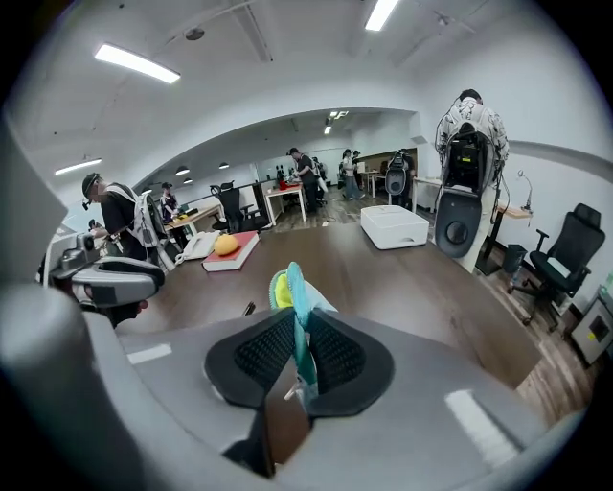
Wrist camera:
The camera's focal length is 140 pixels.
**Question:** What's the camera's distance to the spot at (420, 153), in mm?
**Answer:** 2379

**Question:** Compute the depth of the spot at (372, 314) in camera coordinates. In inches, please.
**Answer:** 10.9

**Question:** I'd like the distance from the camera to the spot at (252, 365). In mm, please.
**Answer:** 61

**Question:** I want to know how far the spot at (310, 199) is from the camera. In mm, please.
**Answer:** 3475

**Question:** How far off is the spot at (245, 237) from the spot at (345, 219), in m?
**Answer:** 2.572

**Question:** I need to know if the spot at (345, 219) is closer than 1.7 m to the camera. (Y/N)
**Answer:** N

